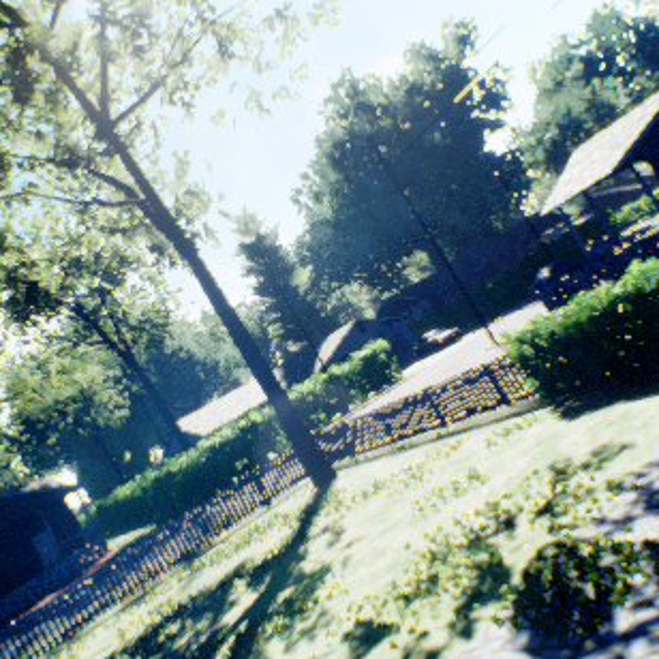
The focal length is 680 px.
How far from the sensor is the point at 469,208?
264 feet

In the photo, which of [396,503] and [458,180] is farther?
[458,180]

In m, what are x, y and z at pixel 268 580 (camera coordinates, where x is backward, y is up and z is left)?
(-13.93, -5.05, 1.29)

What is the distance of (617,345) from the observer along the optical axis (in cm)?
1341

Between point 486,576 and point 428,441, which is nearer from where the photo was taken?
point 486,576

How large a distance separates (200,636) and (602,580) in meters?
8.26

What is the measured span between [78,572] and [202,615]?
30662 millimetres

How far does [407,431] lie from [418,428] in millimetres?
564

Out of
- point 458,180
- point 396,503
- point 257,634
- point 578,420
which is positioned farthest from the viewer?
point 458,180

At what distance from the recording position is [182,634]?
1348cm

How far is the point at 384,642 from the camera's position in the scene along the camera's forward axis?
8.22 m

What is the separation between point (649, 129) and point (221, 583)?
84.7 ft

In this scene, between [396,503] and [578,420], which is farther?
[396,503]

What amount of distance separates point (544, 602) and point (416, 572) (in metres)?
3.00

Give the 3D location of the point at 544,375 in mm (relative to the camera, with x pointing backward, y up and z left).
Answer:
(-14815, -943, -4414)

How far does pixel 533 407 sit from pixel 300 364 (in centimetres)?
4968

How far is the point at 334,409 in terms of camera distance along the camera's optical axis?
45.9m

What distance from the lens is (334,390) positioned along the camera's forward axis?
1815 inches

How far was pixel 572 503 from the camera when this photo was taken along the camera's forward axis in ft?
30.3

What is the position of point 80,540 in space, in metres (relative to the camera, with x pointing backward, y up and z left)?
(-46.33, -14.49, 17.30)

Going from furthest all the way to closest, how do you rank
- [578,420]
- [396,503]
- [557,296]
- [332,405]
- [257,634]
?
[332,405] → [557,296] → [396,503] → [578,420] → [257,634]

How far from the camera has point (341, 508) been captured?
1681cm

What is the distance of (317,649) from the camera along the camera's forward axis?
9.09 m
